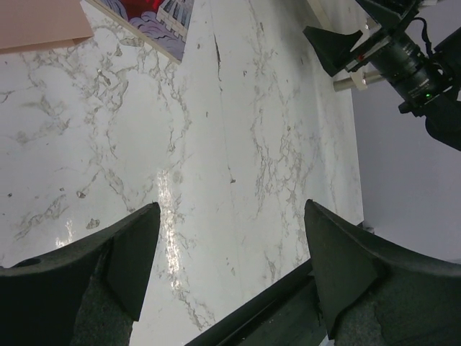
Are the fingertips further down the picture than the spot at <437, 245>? no
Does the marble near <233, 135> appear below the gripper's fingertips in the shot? no
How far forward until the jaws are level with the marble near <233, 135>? roughly 0.187 m
